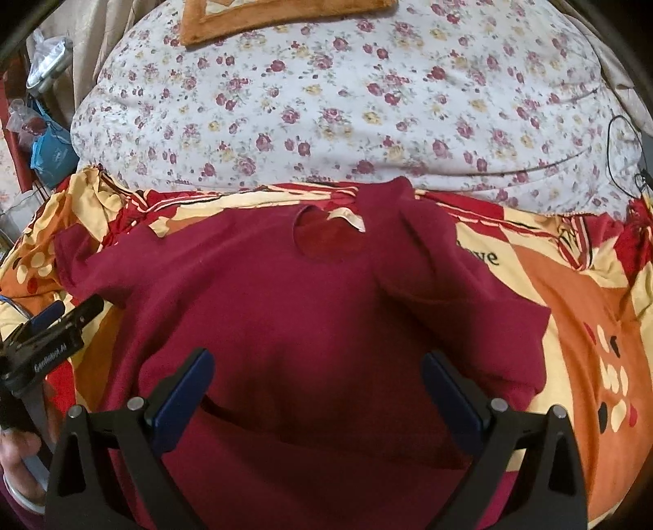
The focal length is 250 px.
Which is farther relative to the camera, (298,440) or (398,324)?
(398,324)

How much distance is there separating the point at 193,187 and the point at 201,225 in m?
0.16

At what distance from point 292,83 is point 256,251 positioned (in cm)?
28.4

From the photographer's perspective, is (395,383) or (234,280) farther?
(234,280)

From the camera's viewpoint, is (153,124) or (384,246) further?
(153,124)

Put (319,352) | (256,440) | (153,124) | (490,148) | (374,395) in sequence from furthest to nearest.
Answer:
1. (153,124)
2. (490,148)
3. (319,352)
4. (374,395)
5. (256,440)

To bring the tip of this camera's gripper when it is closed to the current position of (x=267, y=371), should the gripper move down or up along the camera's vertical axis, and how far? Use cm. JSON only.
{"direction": "down", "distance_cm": 2.9}

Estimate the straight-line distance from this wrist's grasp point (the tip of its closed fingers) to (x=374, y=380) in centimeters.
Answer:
5.5

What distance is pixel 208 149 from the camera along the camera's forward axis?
1.183ft

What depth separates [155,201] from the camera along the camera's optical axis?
0.42 meters

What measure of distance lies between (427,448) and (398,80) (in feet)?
1.42

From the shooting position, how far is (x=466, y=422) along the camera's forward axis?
0.06m

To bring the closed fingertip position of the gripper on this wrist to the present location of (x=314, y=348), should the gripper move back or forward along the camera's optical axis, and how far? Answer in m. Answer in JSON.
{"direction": "forward", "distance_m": 0.047}

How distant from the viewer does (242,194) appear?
1.197ft

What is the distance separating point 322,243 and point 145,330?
18.8 cm

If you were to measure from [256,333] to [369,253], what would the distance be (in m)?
0.13

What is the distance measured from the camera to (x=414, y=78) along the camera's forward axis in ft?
0.87

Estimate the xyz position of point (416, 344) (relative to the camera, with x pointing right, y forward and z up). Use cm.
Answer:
(7.2, 16.5, -4.7)

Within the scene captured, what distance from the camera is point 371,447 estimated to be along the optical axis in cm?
12.4

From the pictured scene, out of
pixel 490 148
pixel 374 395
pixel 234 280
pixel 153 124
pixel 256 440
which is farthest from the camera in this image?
pixel 153 124

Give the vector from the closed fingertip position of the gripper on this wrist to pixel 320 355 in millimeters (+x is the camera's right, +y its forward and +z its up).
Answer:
(2, 43, -18)

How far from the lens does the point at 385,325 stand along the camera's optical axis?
181 millimetres

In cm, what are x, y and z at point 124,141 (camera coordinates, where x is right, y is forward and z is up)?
(-43.9, 38.4, 31.6)

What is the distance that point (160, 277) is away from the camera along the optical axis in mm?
224

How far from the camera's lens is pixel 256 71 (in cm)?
30.0

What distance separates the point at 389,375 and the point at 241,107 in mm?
421

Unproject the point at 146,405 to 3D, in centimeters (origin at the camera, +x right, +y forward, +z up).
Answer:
(-5.7, 6.3, -4.3)
